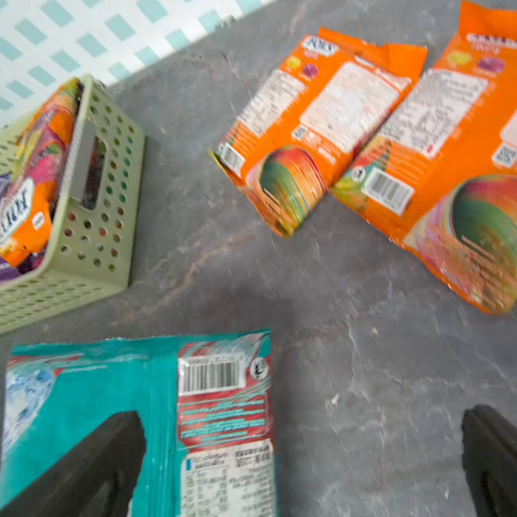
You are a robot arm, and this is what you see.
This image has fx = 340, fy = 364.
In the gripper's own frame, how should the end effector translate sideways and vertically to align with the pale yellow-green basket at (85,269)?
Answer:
Left by 19.2 centimetres and down by 6.7 centimetres
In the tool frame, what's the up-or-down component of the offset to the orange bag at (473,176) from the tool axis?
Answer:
Up by 2.7 centimetres
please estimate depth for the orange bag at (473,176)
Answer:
21.2 centimetres
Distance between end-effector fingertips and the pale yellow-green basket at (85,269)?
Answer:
28.2 centimetres
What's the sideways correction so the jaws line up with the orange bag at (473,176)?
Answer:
Right by 10.5 centimetres
